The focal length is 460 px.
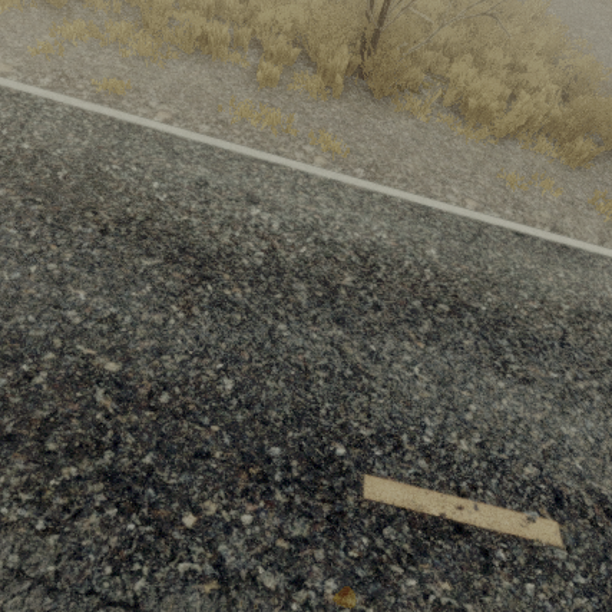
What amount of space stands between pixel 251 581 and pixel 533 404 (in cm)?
286

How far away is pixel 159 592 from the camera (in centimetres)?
247

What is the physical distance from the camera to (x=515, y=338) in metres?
4.65

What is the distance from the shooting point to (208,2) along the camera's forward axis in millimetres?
7411

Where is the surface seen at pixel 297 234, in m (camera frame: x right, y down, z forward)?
(-0.12, -0.70, 4.74)

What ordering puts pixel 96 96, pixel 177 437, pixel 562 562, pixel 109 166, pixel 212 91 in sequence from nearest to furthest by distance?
1. pixel 177 437
2. pixel 562 562
3. pixel 109 166
4. pixel 96 96
5. pixel 212 91

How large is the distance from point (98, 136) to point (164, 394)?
3189 millimetres

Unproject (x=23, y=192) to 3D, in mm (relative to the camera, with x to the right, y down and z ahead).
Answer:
(-2615, -1037, 4049)

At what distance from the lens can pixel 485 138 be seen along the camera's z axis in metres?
7.41

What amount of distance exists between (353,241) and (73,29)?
4917 mm

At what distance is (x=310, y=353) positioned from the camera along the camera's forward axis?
3.84m

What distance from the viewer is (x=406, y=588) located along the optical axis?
292 centimetres

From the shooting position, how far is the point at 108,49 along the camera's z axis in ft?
20.6

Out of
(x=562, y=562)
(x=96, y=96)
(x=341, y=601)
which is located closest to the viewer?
(x=341, y=601)

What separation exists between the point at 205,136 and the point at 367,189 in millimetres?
1974

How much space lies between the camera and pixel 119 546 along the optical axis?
255 cm

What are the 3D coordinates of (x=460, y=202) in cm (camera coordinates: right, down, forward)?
(187, -124, 619)

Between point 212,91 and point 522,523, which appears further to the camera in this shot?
point 212,91

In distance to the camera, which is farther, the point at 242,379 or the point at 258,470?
the point at 242,379

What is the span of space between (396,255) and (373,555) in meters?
2.96

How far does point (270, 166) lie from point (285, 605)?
14.3 feet

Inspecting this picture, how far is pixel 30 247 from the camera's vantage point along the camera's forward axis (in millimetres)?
3685

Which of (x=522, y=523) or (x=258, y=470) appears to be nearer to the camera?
(x=258, y=470)
